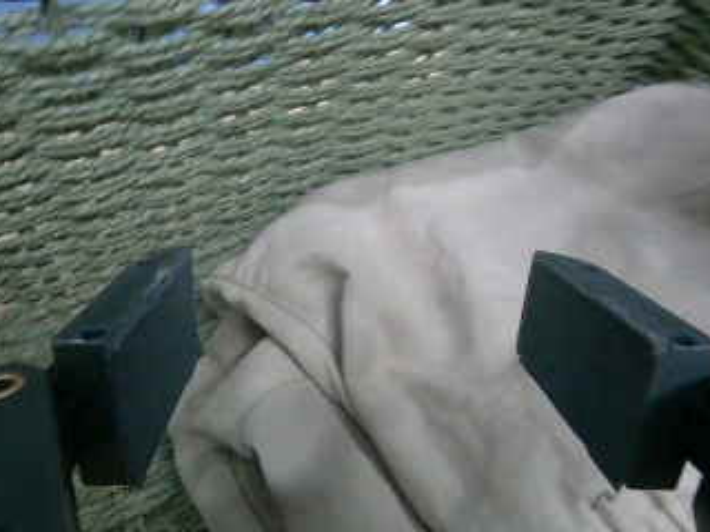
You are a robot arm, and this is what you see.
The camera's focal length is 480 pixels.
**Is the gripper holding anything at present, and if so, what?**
The gripper does not appear to be holding anything, as its jaws are open with nothing clasped between them.

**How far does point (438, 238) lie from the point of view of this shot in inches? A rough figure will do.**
From the lens, point (438, 238) is about 7 inches away.

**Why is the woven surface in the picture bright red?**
The woven surface is not bright red; it is green.

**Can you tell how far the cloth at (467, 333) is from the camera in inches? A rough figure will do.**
The cloth at (467, 333) appears at a camera distance of 6 inches.

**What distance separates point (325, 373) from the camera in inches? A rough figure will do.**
Point (325, 373) appears at a camera distance of 6 inches.

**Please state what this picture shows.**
The picture shows a crumpled, light beige piece of fabric lying against a green woven surface, with two dark gripper jaws in the foreground.

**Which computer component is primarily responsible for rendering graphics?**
The graphics processing unit (GPU).

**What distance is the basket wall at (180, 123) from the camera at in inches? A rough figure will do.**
From where the picture was taken, the basket wall at (180, 123) is about 6 inches away.

